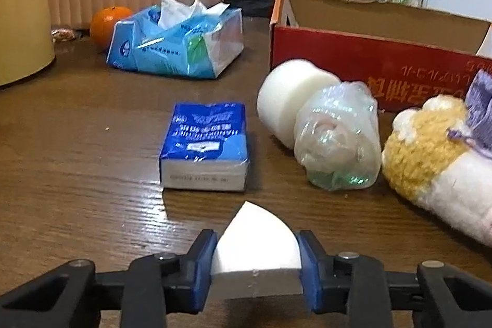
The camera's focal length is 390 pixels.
Q1. Which side of the frame should the arm head for if it wants to touch the plush sheep located at (468, 181): right or left?
A1. right

Q2. For a person facing the camera, which one is on their right, the blue tissue pack located at (205, 145) or the plush sheep located at (468, 181)?
A2. the blue tissue pack

Q3. Which direction should the white wedge-shaped sponge located at (252, 239) be pushed, toward the camera or away from the camera, so it ends up the same distance from the lens as the blue tissue pack located at (205, 145)?
A3. away from the camera

